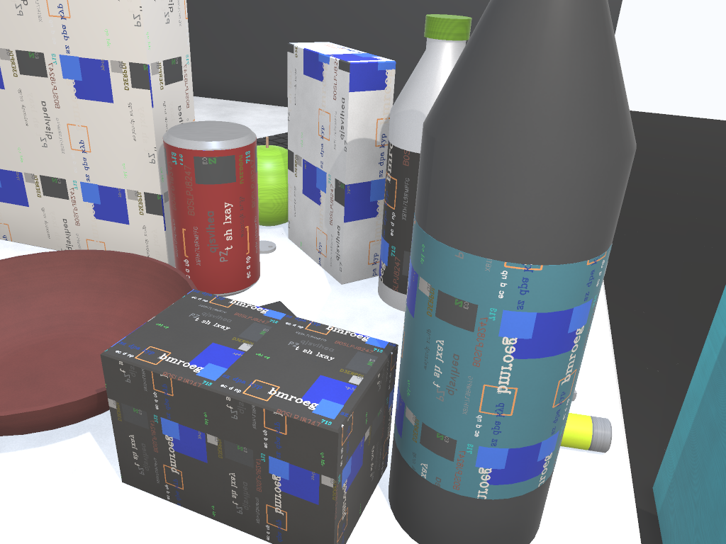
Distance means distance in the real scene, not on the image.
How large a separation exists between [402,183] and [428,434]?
0.713 ft

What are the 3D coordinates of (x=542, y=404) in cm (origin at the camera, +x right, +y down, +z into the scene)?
(7.0, 5.1, 24.1)

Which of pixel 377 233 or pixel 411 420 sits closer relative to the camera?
pixel 411 420

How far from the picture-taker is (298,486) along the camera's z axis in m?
0.259

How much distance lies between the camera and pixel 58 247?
1.749 ft

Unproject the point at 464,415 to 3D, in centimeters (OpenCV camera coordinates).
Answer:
(4.0, 5.6, 24.4)

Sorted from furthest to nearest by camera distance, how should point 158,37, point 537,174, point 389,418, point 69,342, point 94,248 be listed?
point 94,248 > point 158,37 > point 69,342 > point 389,418 > point 537,174

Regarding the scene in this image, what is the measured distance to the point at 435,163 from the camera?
0.217 metres

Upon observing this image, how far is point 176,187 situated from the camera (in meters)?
0.440

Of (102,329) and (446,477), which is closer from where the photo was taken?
(446,477)

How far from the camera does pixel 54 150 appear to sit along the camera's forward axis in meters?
0.490

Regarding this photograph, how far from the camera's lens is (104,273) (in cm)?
43.6

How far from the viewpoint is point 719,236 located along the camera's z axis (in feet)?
7.918

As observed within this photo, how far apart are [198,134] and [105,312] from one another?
0.139 m

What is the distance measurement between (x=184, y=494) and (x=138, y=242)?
0.879 feet

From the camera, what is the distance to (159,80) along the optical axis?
0.452m

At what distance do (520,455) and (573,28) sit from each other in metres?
0.161
